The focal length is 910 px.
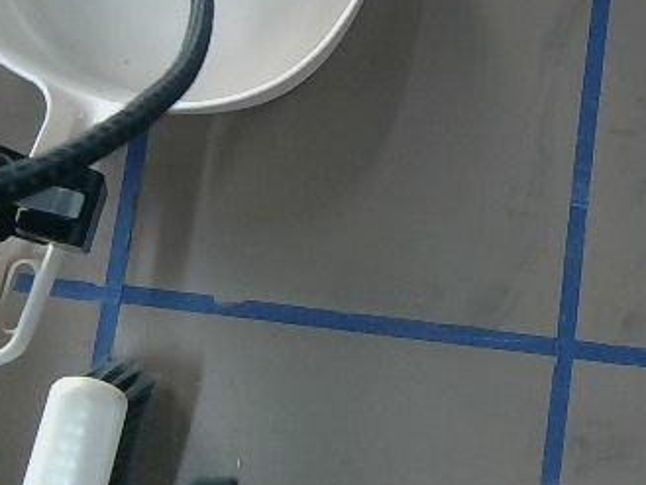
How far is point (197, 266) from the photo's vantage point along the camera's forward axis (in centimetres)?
50.7

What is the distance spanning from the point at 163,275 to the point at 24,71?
0.127 metres

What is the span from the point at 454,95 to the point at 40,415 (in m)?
0.279

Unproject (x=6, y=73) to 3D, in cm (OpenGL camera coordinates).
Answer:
(-17.2, 9.4, -52.1)

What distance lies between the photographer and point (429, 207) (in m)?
0.489

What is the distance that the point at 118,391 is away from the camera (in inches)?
18.27

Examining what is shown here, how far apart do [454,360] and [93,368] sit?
0.190m

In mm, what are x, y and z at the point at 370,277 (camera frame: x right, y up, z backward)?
(25, -19, -494)

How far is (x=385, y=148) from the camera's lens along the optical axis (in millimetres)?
493

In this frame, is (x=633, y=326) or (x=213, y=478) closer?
(x=633, y=326)

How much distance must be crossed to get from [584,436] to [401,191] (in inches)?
6.39

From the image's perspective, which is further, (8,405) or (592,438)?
(8,405)

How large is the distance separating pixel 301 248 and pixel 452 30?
14.5cm

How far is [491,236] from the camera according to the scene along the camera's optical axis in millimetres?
484

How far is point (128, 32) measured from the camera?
0.512 m

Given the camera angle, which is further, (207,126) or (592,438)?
(207,126)

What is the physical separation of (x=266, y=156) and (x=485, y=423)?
186 millimetres

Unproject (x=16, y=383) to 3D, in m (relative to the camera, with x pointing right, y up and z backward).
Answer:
(-0.161, -0.074, -0.520)

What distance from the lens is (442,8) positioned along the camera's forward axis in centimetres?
48.9

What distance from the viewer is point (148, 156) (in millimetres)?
511

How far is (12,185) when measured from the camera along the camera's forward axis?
0.685 feet
